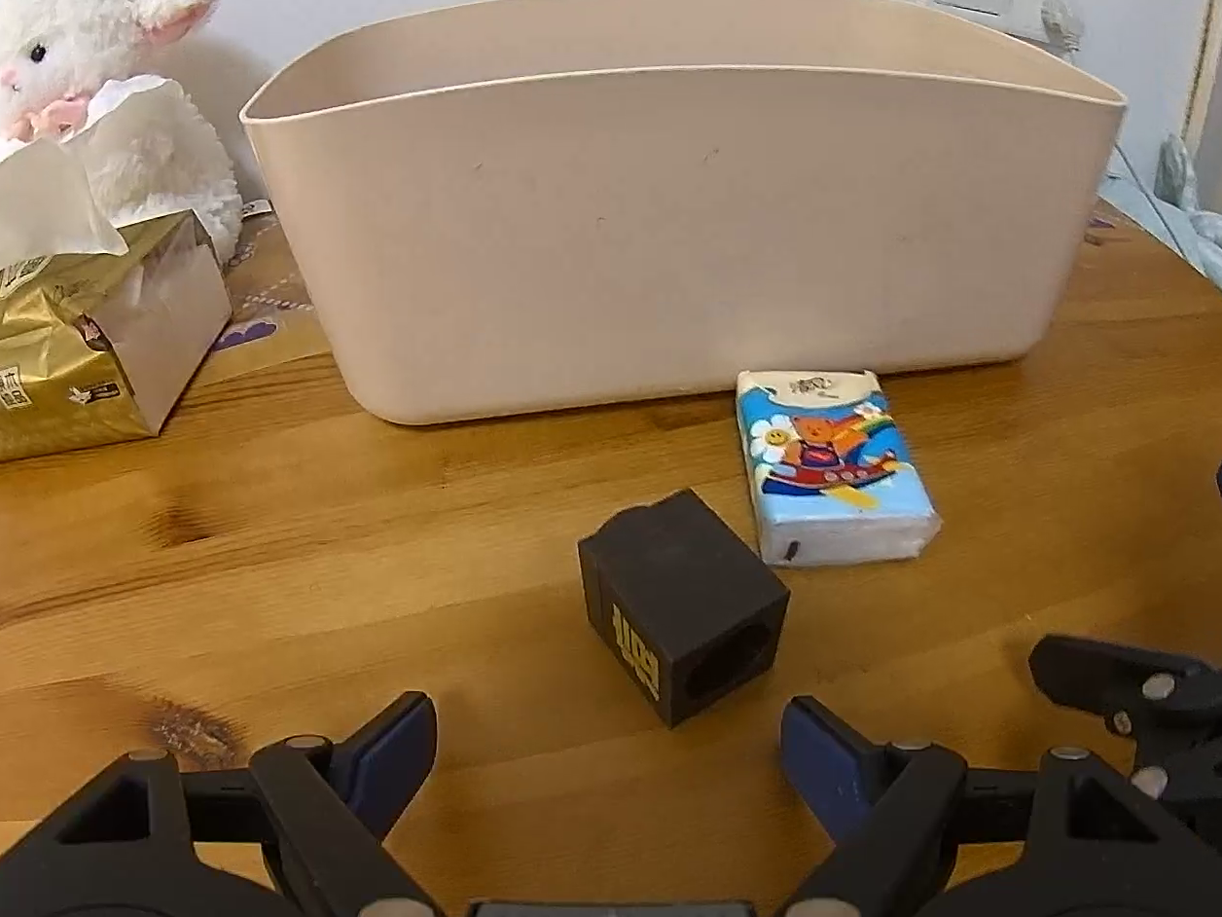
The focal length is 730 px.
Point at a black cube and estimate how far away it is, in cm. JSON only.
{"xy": [681, 605], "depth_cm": 15.6}
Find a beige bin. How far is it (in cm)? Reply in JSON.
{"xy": [678, 219], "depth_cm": 18.0}
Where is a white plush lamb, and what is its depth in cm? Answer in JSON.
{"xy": [104, 82], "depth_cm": 25.2}
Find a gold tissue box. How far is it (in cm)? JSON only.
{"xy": [64, 353], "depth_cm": 22.0}
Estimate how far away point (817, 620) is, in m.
0.187
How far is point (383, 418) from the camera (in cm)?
23.6
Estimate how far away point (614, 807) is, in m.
0.157
